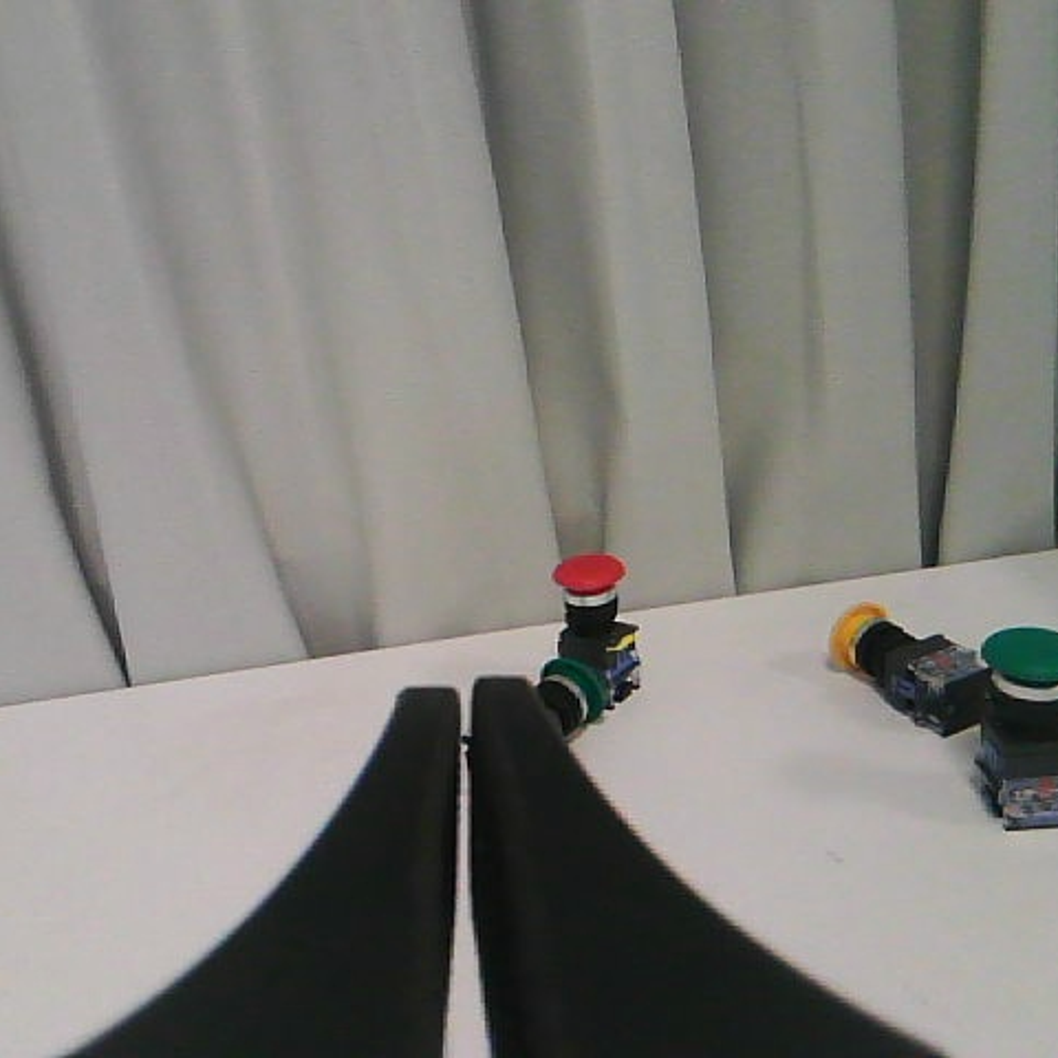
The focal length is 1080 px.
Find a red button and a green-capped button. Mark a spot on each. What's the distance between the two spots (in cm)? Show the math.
Red button: pixel (587, 574), depth ≈ 56.1 cm
Green-capped button: pixel (1028, 655), depth ≈ 42.4 cm
Offset in the image plane ≈ 16.0 cm
Depth offset = 56.1 - 42.4 = 13.7 cm
Straight-line distance = sqrt(offset in the image plane^2 + depth offset^2) = sqrt(16.0^2 + 13.7^2) = 21.1 cm
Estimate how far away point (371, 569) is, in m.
0.669
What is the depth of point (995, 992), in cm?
36.4
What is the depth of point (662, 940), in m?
0.069
